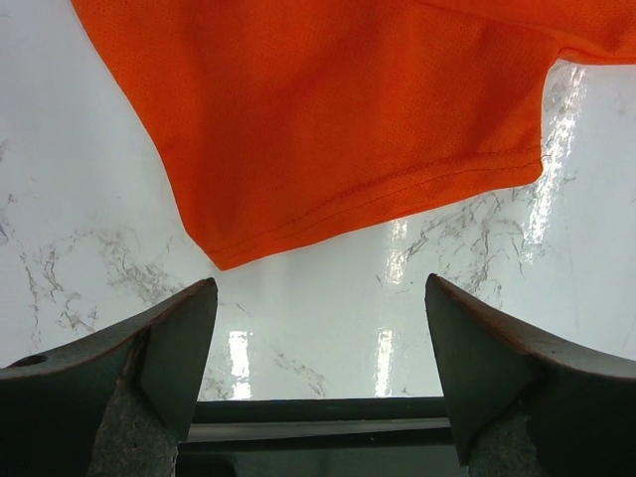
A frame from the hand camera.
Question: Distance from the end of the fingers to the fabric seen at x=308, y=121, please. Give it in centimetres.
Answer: Approximately 6.7 centimetres.

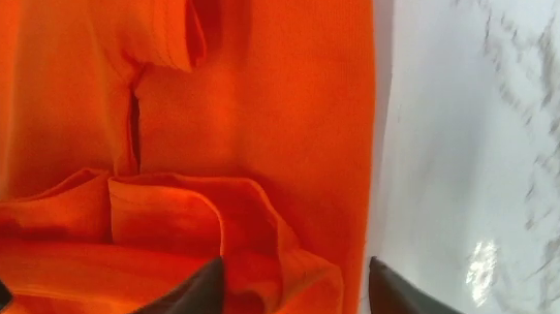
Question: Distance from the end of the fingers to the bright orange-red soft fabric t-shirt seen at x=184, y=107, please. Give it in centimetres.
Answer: Approximately 9.7 centimetres.

